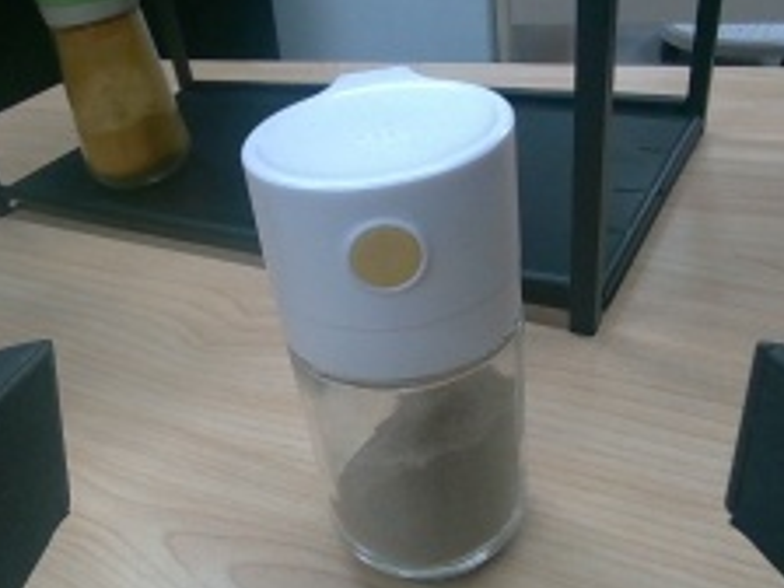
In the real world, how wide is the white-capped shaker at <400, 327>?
55 mm

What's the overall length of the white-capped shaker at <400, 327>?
136 mm

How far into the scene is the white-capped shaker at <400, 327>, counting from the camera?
160 mm

